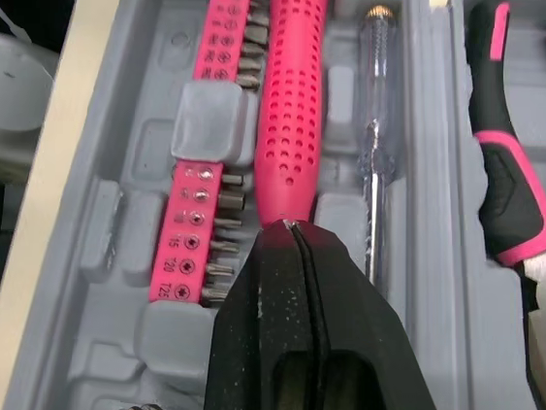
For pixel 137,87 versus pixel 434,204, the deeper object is pixel 137,87.
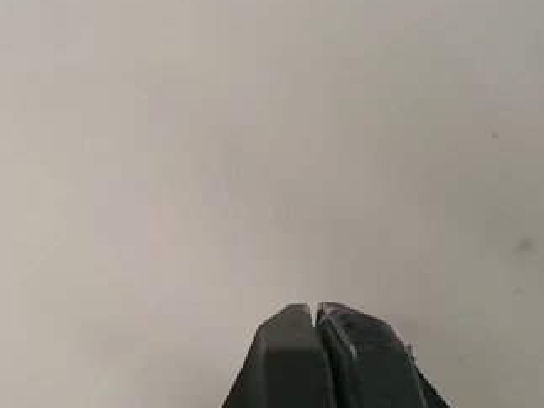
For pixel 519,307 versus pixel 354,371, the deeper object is pixel 519,307.
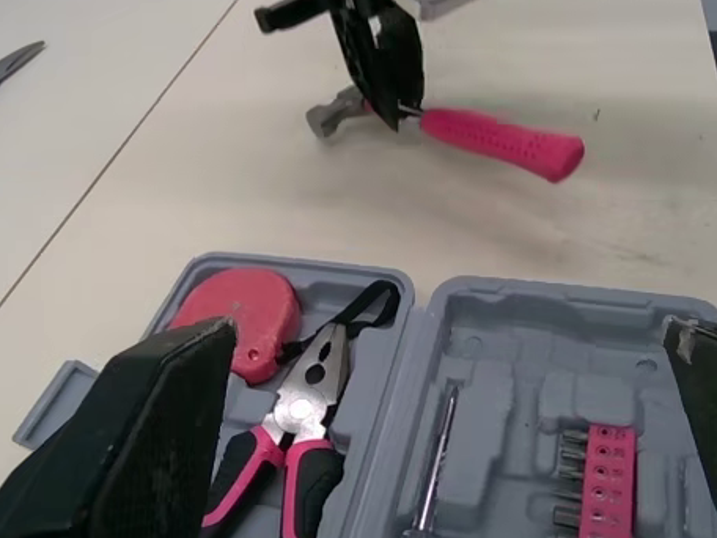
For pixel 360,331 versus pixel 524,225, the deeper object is pixel 524,225.
